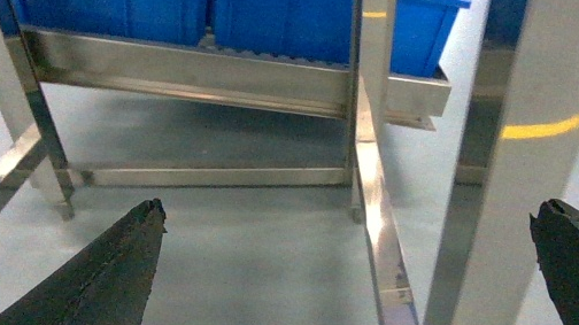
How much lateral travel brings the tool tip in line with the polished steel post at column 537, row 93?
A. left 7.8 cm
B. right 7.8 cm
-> B
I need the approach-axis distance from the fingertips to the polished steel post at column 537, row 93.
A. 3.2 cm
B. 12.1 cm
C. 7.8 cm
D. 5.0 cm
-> C
